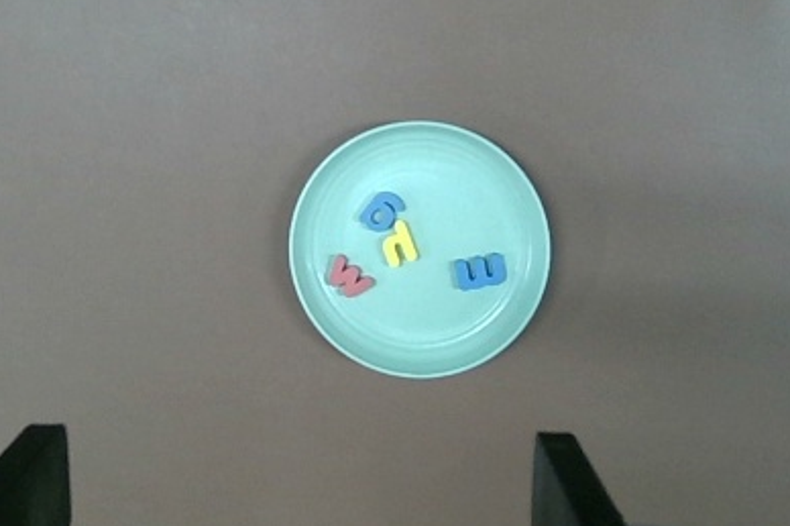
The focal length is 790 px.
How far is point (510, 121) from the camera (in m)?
0.616
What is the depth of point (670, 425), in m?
0.626
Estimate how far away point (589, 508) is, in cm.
12.0
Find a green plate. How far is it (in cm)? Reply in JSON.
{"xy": [434, 314], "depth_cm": 62.9}
